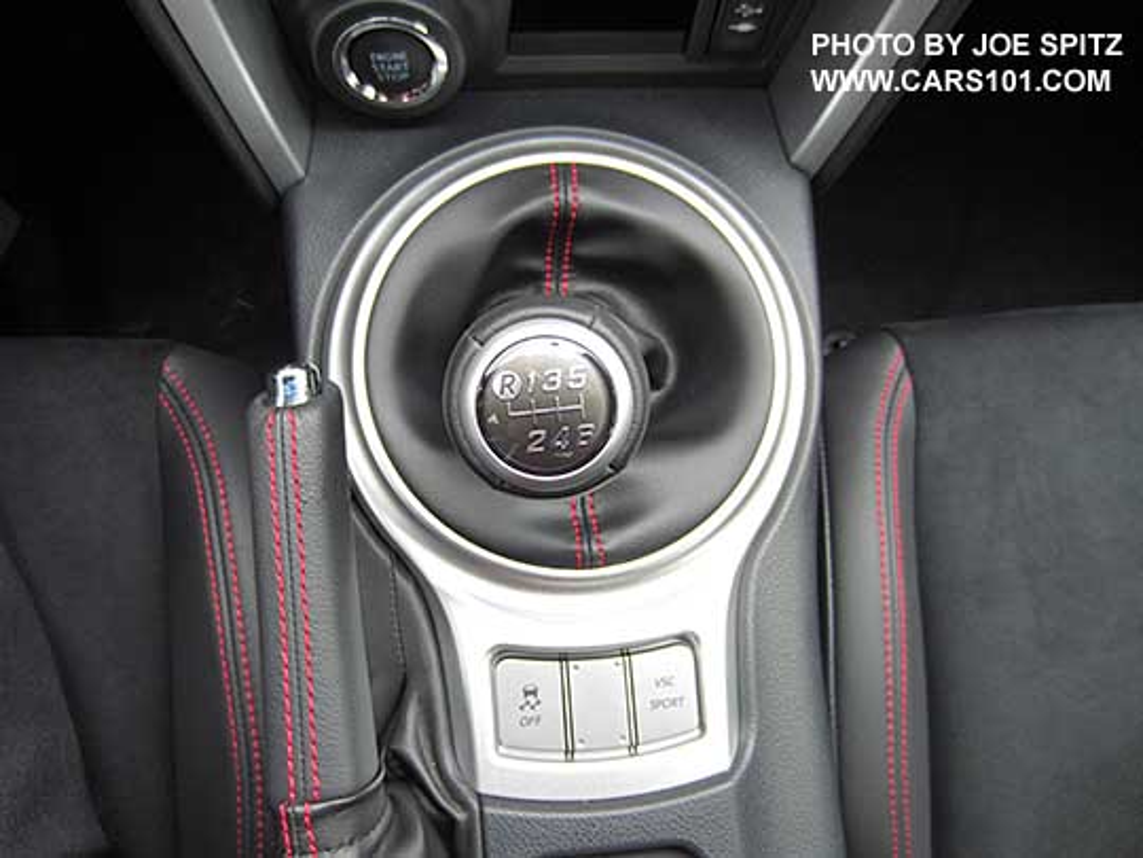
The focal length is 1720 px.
The nearer to the camera, of the silver bezel around start button at x=375, y=92 and pixel x=360, y=738, is pixel x=360, y=738.
Measured from the camera, the button panel at x=597, y=702 is 24.1 inches away.
Measured in 3D, the distance from the silver trim ring at x=426, y=520 to the button panel at x=597, y=702 is 3.5 inches.
